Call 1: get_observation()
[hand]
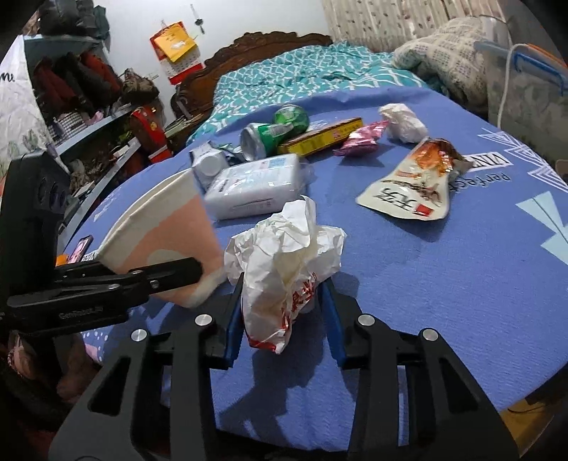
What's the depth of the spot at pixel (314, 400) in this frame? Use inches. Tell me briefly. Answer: I'd say 3.6 inches.
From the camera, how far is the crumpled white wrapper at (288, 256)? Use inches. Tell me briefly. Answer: It's roughly 3.6 inches from the lens.
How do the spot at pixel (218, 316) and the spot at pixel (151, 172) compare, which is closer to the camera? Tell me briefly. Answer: The nearer one is the spot at pixel (218, 316).
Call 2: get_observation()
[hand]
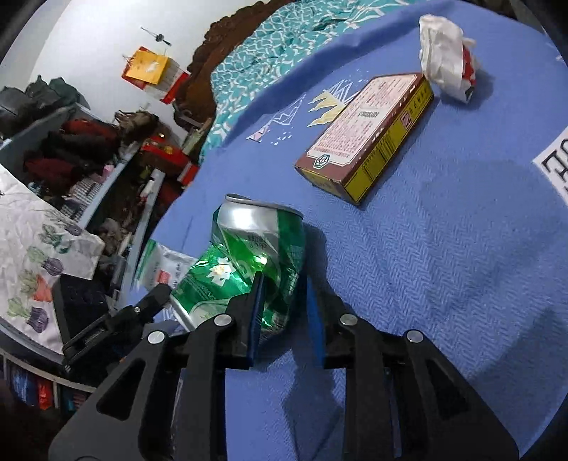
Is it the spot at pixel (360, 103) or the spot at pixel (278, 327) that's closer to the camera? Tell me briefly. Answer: The nearer one is the spot at pixel (278, 327).
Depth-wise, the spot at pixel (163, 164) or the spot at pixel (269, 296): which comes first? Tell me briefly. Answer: That would be the spot at pixel (269, 296).
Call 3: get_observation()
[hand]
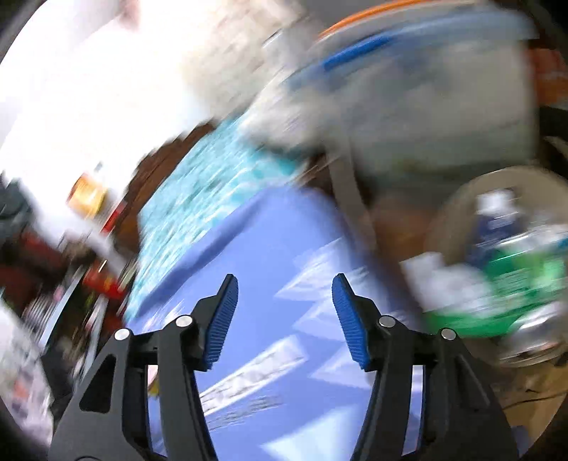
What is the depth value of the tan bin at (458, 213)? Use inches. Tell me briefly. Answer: Somewhere near 7.5 inches.
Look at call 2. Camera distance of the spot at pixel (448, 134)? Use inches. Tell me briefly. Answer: Depth: 4.1 inches.
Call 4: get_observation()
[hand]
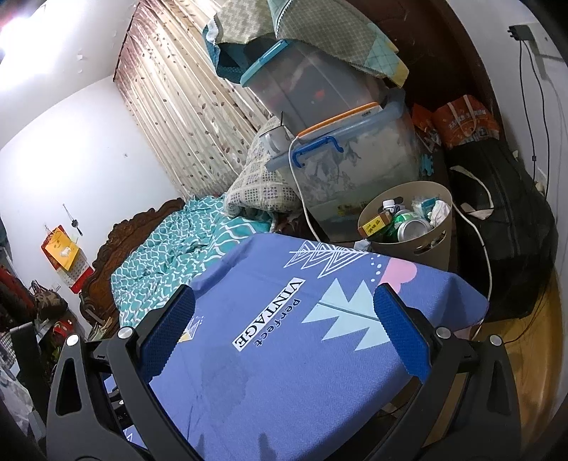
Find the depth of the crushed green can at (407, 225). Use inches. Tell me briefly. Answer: It's roughly 13.6 inches from the lens.
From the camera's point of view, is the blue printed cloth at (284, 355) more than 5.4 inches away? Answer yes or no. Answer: Yes
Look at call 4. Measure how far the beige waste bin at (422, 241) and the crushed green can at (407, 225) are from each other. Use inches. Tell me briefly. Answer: 1.6 inches or so.
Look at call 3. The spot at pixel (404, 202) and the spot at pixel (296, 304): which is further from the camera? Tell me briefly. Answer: The farther one is the spot at pixel (404, 202).
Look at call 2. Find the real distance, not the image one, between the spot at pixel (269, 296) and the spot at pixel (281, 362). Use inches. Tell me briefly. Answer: I'd say 1.8 inches.
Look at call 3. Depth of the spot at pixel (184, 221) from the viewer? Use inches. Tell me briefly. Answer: That's 42.5 inches.
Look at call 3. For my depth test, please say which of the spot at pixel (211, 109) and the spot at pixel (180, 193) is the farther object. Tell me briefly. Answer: I'd go with the spot at pixel (211, 109).
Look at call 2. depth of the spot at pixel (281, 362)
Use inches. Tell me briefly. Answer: Roughly 4.6 inches.
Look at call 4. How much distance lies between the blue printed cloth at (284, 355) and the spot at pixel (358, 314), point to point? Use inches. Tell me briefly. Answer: 4.6 inches
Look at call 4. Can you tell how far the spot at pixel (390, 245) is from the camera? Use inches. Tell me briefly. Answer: Estimated at 14.1 inches.
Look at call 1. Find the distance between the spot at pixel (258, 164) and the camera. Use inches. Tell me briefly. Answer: 8.9 inches from the camera.
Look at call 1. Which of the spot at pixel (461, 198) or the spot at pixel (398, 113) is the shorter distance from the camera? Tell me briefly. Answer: The spot at pixel (461, 198) is nearer.
